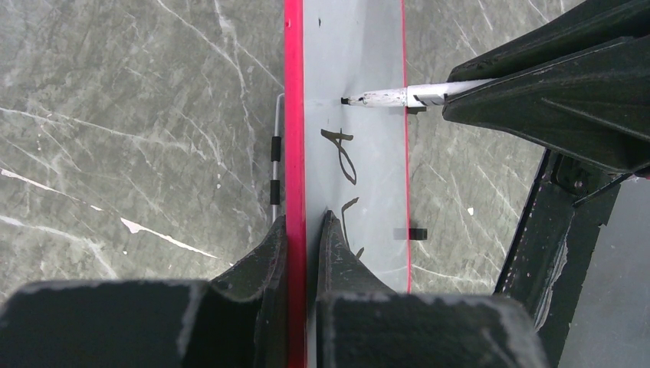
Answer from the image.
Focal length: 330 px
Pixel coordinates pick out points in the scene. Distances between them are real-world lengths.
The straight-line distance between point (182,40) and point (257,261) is 33.3 cm.
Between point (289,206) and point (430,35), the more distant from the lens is point (430,35).
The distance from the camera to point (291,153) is 12.1 cm.
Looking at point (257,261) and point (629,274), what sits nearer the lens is point (257,261).
